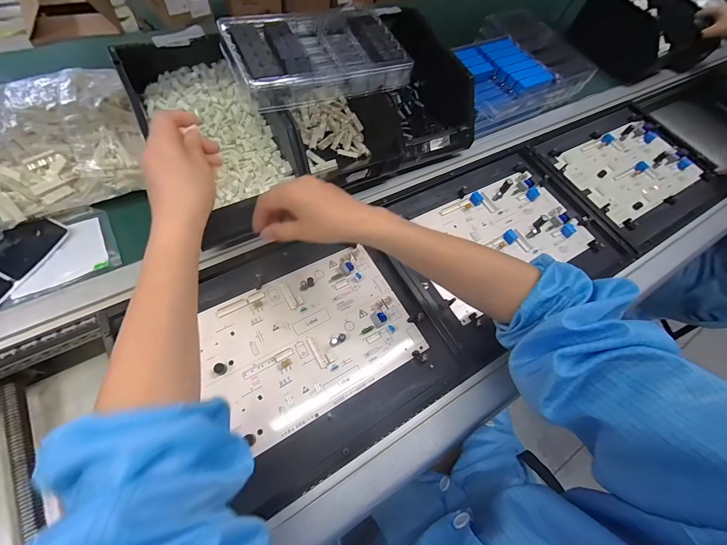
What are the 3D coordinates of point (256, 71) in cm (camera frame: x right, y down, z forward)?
(-12.3, -23.0, 35.4)

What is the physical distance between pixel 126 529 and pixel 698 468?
301mm

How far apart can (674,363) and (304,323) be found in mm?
337

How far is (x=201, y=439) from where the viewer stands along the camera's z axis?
20.0cm

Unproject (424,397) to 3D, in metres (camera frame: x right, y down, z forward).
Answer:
(0.073, 0.148, 0.367)

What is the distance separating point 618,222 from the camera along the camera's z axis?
521mm

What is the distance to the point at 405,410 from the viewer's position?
1.174 feet

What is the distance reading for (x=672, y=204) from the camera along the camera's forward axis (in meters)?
0.56

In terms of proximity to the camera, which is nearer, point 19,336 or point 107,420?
point 107,420

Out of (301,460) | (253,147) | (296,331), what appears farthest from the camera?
(253,147)

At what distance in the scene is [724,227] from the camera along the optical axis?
24.09 inches

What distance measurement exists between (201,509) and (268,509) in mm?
142

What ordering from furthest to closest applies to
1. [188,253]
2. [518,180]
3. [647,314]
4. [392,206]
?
[647,314]
[518,180]
[392,206]
[188,253]

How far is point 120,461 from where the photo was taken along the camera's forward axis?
0.17 metres

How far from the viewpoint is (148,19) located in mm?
1520

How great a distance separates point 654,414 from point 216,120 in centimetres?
52.6

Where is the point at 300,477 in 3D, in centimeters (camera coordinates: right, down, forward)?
(-6.4, 20.8, 31.3)

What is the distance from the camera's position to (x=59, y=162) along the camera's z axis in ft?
1.20

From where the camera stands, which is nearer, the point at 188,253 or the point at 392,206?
the point at 188,253

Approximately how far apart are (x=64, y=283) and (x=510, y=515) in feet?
1.68

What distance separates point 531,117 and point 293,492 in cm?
74.3

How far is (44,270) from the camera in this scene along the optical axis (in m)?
0.36

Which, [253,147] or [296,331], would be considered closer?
[296,331]
